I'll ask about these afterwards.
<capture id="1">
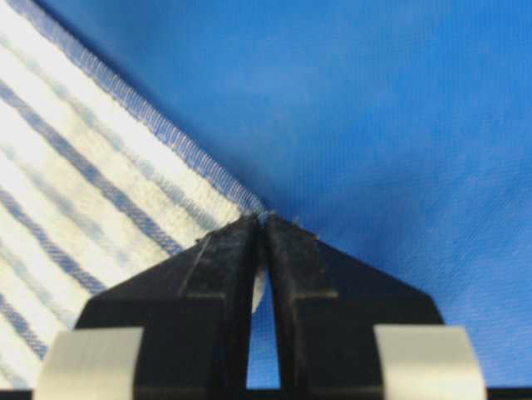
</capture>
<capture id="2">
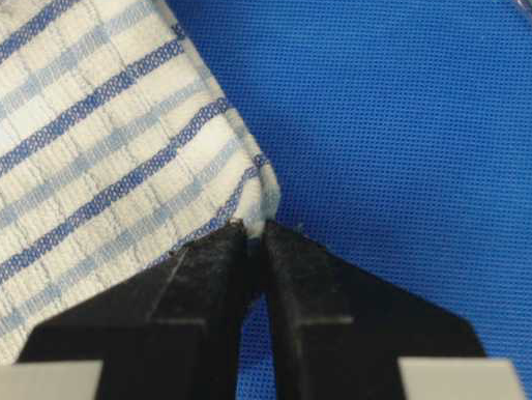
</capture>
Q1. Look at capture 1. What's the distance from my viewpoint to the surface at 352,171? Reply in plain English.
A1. I'd estimate 7.2 in.

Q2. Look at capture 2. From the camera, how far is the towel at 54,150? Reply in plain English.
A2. About 7.7 in from the camera.

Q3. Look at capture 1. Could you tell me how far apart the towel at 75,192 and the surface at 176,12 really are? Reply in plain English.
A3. Roughly 2.7 in in a straight line.

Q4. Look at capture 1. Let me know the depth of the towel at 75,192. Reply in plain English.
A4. Maybe 7.0 in.

